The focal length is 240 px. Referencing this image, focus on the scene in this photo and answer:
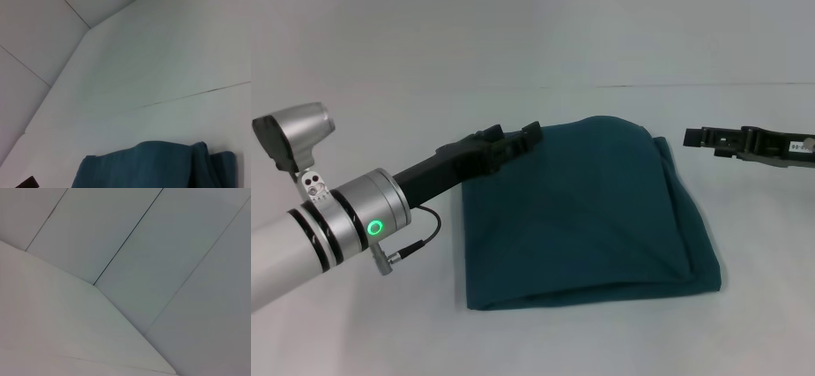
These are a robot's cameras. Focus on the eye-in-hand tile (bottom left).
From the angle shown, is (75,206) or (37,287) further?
(75,206)

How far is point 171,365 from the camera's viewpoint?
0.857 m

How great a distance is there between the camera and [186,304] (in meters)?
0.893

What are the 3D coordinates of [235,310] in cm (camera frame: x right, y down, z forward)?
(37.0, 8.7, 78.9)

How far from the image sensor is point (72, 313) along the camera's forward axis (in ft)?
2.136

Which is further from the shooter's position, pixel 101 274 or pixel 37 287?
pixel 101 274

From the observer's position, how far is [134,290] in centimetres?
105.5

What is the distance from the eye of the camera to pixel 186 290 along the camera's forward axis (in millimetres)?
912

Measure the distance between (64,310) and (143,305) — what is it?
1.470 ft

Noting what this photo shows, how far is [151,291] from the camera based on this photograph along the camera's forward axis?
100.1cm

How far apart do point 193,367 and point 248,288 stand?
320 millimetres

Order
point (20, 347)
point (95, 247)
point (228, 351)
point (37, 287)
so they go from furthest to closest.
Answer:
point (95, 247)
point (228, 351)
point (37, 287)
point (20, 347)

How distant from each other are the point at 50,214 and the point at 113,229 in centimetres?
30.3

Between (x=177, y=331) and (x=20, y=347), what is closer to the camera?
(x=20, y=347)

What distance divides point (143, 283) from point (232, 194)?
487 mm

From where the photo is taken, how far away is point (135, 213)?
1.113 m

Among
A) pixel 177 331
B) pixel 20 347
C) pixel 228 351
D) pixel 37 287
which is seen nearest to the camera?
pixel 20 347

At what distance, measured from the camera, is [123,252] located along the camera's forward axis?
1.154m

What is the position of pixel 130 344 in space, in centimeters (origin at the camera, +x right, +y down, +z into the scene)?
(2.3, 19.0, 74.6)

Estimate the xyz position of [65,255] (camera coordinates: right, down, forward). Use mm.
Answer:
(-243, -117, 1012)

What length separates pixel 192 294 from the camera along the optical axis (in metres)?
0.892

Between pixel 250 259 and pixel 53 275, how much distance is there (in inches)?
26.85

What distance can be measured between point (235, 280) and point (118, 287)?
50.0 cm
